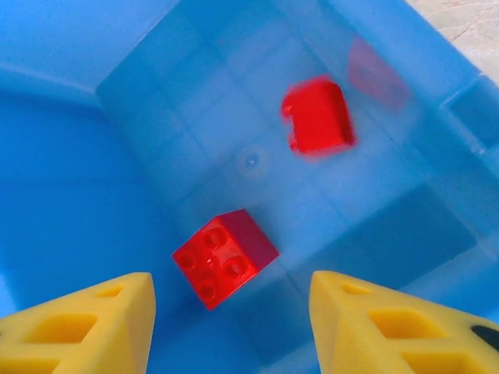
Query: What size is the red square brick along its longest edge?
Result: 0.05 metres
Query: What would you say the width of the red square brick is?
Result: 0.03 metres
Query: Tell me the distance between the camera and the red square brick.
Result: 0.16 metres
